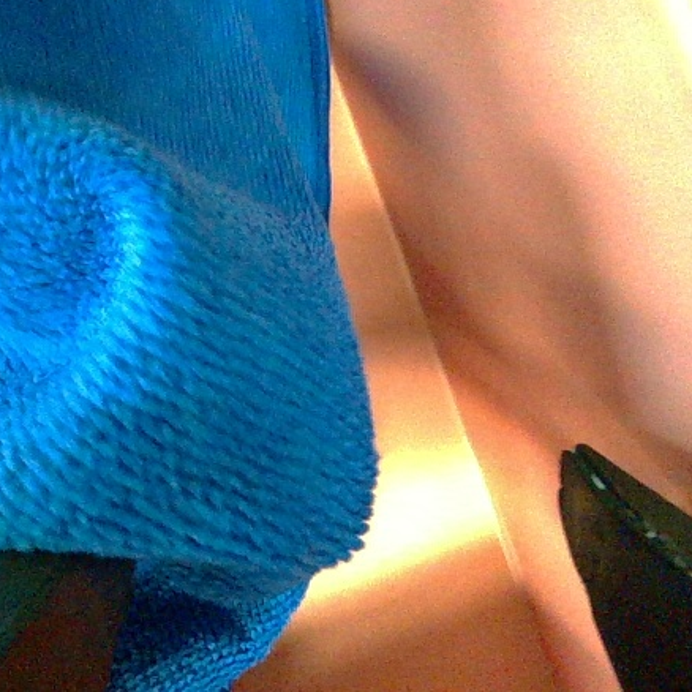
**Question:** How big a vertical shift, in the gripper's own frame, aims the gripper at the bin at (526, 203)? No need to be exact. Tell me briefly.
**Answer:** Jog 0.03 m up.

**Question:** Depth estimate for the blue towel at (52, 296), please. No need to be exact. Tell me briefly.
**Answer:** It's about 0.08 m away.

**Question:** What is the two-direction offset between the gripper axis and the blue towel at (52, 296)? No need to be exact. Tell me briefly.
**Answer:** It needs 0.04 m left and 0.03 m up.

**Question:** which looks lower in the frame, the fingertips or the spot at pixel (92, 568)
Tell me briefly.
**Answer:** In the frame, the spot at pixel (92, 568) appears lower than the fingertips.

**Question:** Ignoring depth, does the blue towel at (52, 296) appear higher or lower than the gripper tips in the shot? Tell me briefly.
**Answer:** In the shot, the blue towel at (52, 296) appears higher than the gripper tips.

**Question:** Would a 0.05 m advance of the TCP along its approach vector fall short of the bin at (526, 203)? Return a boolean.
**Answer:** false

